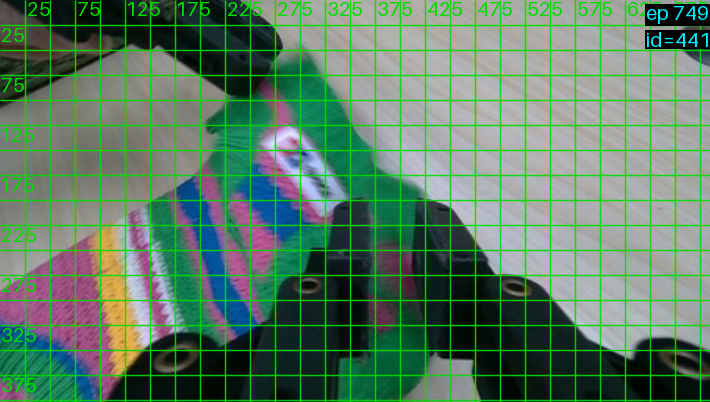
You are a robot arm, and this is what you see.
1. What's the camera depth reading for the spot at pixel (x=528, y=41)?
23 cm
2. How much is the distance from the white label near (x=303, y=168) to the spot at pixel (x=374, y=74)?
11 cm
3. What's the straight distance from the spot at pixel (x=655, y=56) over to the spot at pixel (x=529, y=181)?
12 cm
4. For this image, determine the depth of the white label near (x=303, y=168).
16 cm
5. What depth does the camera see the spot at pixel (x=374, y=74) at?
24 cm
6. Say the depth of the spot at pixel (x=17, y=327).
18 cm
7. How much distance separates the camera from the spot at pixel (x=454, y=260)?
7 cm
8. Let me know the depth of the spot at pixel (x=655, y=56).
21 cm
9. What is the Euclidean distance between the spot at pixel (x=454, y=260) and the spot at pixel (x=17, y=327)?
22 cm
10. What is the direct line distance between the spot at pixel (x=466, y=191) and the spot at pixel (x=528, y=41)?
12 cm
